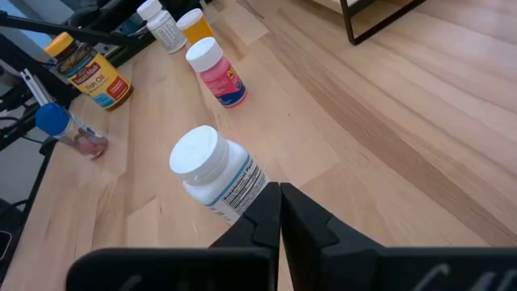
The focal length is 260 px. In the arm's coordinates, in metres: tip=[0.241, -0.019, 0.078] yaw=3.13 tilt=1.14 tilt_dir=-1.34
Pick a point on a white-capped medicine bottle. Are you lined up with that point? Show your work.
White-capped medicine bottle: pixel (223, 177)
Going straight down, the gripper lands at: (337, 261)
Offset right in the image ≈ -0.051 m
Offset up in the image ≈ 0.042 m
Image right, in the arm's axes = (cos(yaw), sin(yaw)) = (cos(3.13), sin(3.13)) = (-1.000, 0.012)
Image up, in the arm's axes = (-sin(yaw), cos(yaw)) = (-0.012, -1.000)
Move = offset right * image right + offset up * image up = -0.051 * (-1.000, 0.012) + 0.042 * (-0.012, -1.000) = (0.050, -0.043) m
Goal = tip + move = (0.241, -0.019) + (0.050, -0.043) = (0.291, -0.062) m
Length of the move = sqrt(0.050^2 + (-0.043)^2) = 0.066 m
Lined up (within 0.02 m)? 0.066 >= 0.02, so no
